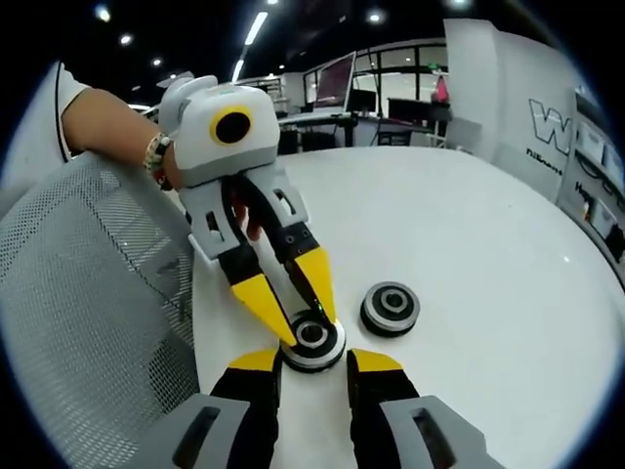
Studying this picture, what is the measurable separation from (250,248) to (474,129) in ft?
8.041

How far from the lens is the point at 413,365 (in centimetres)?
11.4

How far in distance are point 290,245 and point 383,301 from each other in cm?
7.5

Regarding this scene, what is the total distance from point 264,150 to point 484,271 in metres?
0.251

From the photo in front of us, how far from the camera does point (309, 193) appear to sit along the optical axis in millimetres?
323

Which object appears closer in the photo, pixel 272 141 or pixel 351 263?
pixel 272 141

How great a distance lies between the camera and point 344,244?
0.220m

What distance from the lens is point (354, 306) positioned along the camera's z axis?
6.25 inches

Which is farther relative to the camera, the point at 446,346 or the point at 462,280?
the point at 462,280

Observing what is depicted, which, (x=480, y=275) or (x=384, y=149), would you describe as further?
(x=384, y=149)

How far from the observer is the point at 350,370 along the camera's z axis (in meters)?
0.092

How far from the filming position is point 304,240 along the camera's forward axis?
0.433 feet

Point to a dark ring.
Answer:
(366, 313)

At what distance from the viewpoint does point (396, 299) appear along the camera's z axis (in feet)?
0.453

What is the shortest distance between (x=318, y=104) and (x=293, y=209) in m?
0.843

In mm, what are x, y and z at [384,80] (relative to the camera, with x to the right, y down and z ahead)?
(1321, -3195, 2816)

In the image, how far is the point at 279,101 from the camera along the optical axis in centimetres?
334.1

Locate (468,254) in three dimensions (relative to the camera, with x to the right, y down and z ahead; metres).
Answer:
(0.184, 0.008, 0.199)
